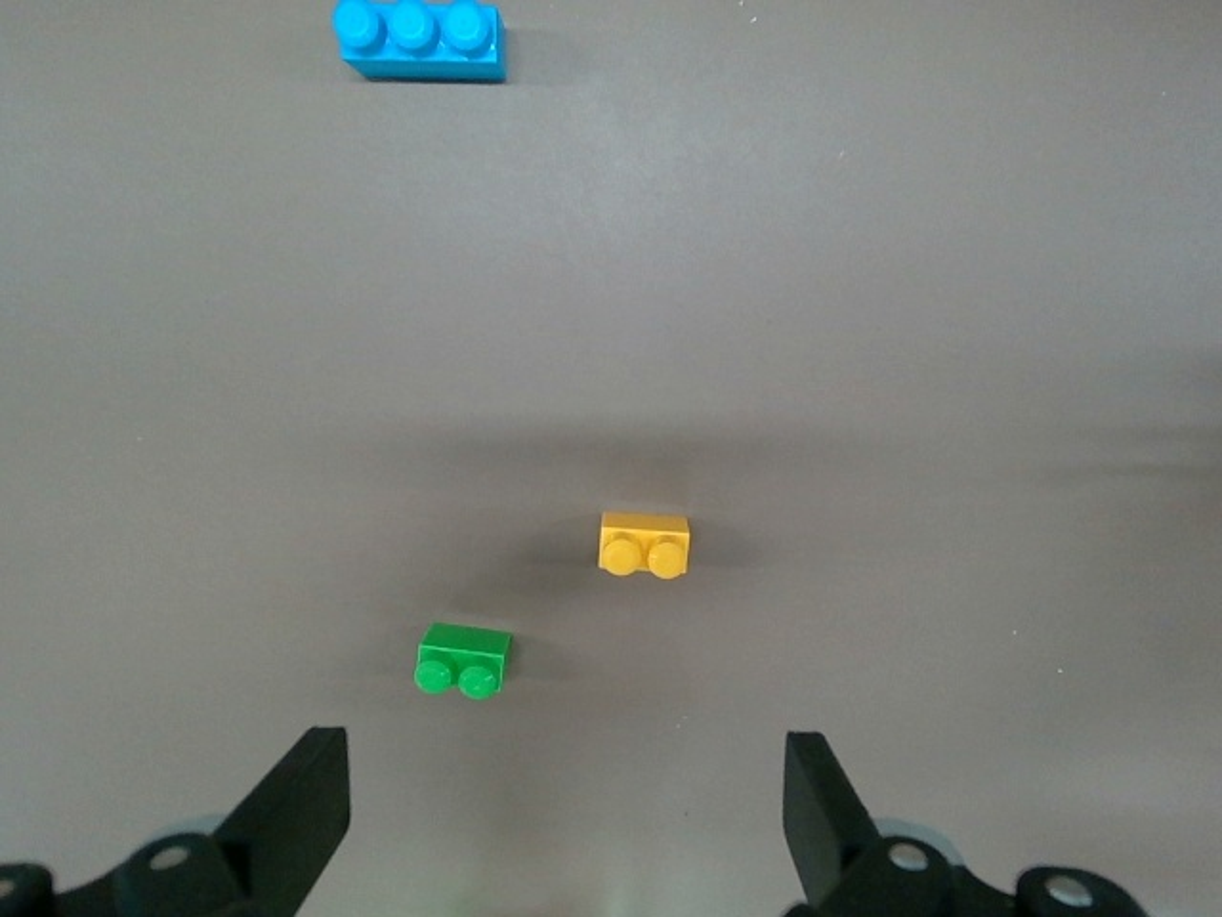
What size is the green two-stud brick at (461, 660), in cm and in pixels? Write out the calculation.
Real span ≈ 6.2 cm
Edge pixels: (419, 655), (504, 667)
Apparent span = √((504 − 419)² + (667 − 655)²) = 86 px
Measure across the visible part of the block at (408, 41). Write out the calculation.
Real span ≈ 9.8 cm
Edge pixels: (338, 41), (505, 41)
Apparent span = 505 − 338 = 167 px
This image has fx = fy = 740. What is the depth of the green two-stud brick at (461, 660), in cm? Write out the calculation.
Depth = focal length × real span / apparent span = 740 × 6.2 / 86 = 53.3 cm
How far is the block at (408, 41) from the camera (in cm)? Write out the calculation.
Depth = focal length × real span / apparent span = 740 × 9.8 / 167 = 43.4 cm
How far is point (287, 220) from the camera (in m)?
0.50
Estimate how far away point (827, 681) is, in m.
0.59
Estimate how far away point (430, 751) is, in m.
0.60
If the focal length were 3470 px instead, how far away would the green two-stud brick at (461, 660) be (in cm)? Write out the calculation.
Depth = focal length × real span / apparent span = 3470 × 6.2 / 86 = 250.2 cm
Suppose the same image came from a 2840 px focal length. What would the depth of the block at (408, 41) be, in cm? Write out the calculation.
Depth = focal length × real span / apparent span = 2840 × 9.8 / 167 = 166.7 cm
